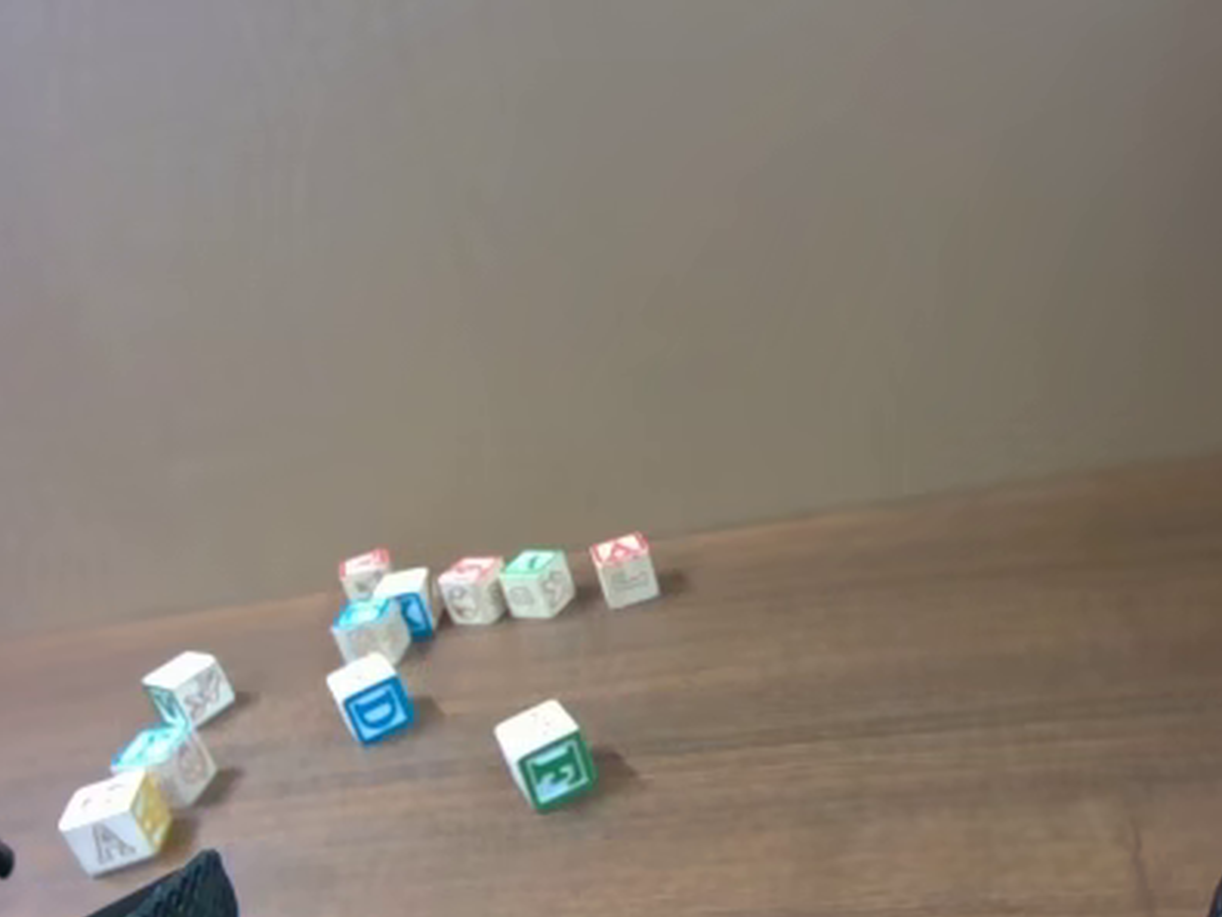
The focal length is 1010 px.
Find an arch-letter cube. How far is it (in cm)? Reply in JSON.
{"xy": [115, 822], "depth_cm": 43.8}
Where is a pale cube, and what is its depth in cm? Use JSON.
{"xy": [538, 588], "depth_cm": 58.0}
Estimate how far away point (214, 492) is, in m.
0.67
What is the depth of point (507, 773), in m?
0.45
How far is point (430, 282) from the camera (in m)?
0.59
